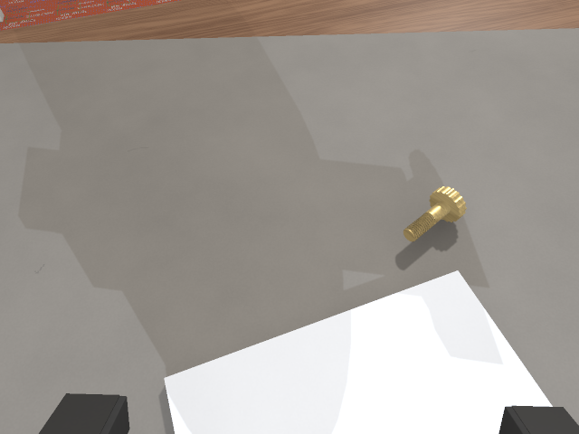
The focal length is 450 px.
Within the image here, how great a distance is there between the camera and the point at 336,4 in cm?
28.8

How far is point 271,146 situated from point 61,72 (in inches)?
5.33

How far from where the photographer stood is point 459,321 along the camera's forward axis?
0.495ft

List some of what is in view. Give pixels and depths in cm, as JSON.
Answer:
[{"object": "bolt", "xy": [442, 208], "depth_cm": 17.3}]

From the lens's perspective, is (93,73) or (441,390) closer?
(441,390)

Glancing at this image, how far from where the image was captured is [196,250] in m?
0.177

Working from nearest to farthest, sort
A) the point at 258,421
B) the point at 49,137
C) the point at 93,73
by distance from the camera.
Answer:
the point at 258,421, the point at 49,137, the point at 93,73

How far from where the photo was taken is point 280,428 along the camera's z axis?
13.3cm

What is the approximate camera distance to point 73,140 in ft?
0.712

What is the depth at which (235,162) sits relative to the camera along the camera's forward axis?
0.205m

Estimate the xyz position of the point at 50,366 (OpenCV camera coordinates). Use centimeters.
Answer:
(-8.1, 5.0, 15.0)

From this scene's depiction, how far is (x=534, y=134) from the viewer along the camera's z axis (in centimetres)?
21.0

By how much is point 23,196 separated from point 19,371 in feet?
0.266

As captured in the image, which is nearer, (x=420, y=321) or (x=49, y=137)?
(x=420, y=321)

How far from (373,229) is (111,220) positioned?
0.109 meters

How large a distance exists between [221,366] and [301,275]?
4.5cm

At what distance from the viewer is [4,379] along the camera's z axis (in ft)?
0.486

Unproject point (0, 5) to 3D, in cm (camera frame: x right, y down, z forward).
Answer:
(-106.3, -77.7, 164.0)
